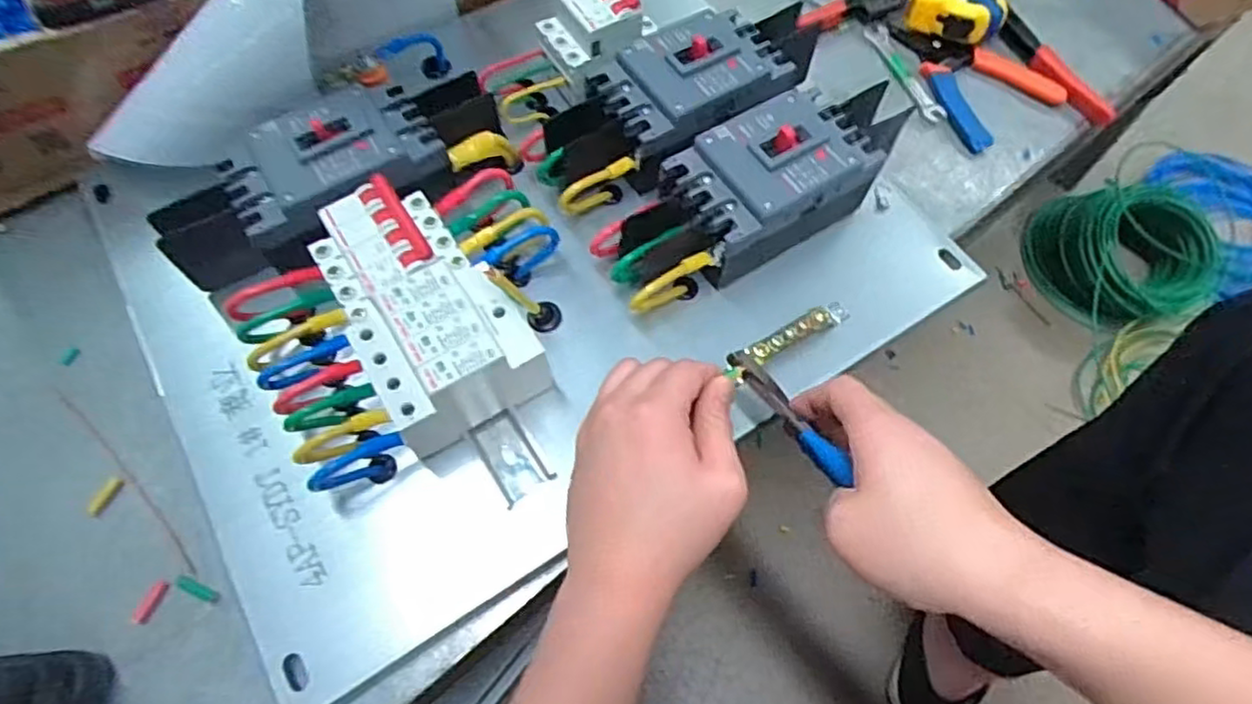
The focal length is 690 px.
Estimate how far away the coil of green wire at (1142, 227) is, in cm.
95.0
